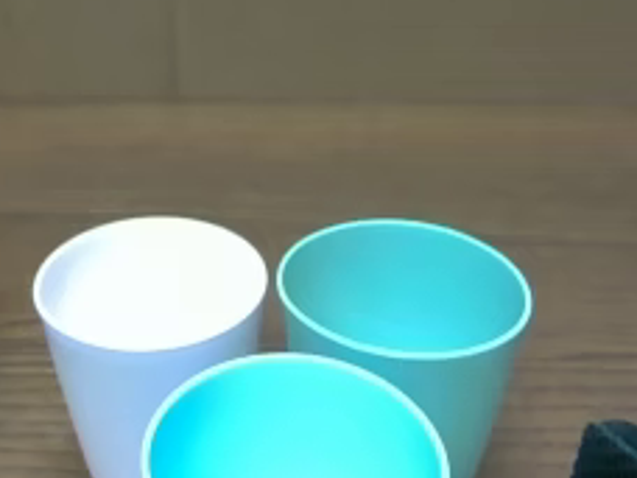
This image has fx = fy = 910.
Tell me how far into the scene the surface at x=400, y=185 sits, measured from the camera. Report lengths in inches.
21.1 inches.
Tell me how far into the scene the surface at x=222, y=339 sits, measured from the camera. Report lengths in inches.
11.1 inches.
Tell me how far into the scene the surface at x=182, y=205 sits, measured from the camera. Report lengths in inches.
20.1 inches.
Tell me how far into the scene the surface at x=400, y=135 sits, measured from the camera. Report lengths in inches.
23.2 inches.
Tell me how far into the scene the surface at x=565, y=160 sits, measured from the camera. Report lengths in inches.
22.4 inches.
Tell me how far into the scene the surface at x=554, y=417 sits, measured from the camera. Report lengths in inches.
15.1 inches.
